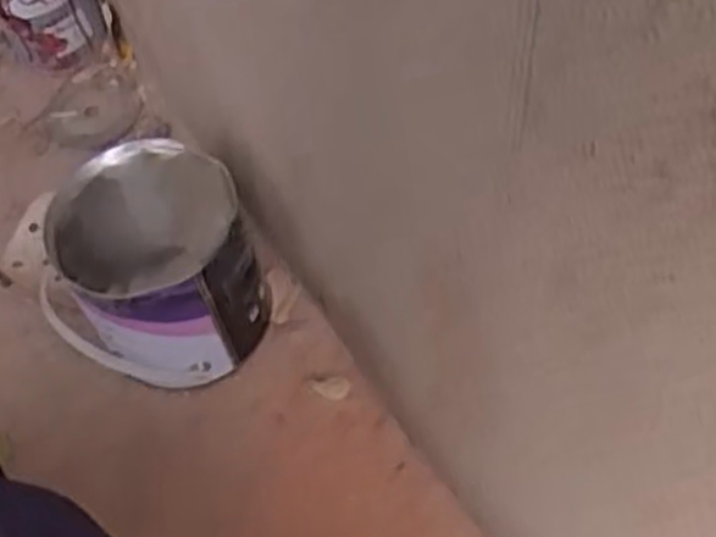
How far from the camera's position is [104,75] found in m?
1.055

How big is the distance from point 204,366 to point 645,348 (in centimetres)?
48.5

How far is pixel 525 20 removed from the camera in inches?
13.57

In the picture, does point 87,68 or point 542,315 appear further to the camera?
point 87,68

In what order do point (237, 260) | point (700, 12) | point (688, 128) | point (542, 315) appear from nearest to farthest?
point (700, 12), point (688, 128), point (542, 315), point (237, 260)

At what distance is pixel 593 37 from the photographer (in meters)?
0.313

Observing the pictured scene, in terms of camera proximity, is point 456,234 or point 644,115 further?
point 456,234

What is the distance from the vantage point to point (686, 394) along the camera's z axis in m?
0.366

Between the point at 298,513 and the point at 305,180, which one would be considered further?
the point at 298,513

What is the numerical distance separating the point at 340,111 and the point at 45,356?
1.455 feet

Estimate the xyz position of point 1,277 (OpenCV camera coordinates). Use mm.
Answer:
(-337, 8, 906)

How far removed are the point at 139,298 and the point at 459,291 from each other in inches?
11.31

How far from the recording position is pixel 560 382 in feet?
1.504

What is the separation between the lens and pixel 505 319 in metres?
0.484

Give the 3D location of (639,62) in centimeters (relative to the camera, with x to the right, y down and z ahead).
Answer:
(8.9, -6.5, 29.8)

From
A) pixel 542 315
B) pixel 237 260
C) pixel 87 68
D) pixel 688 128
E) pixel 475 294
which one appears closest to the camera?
pixel 688 128

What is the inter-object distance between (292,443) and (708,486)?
18.15 inches

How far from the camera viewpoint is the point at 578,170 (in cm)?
35.5

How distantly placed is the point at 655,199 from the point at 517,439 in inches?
9.79

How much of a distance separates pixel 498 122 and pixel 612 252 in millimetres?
75

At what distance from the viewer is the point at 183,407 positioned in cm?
82.0

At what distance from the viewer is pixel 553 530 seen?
55.4 cm

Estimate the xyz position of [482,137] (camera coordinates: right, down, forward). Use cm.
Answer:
(5.4, -5.7, 41.4)
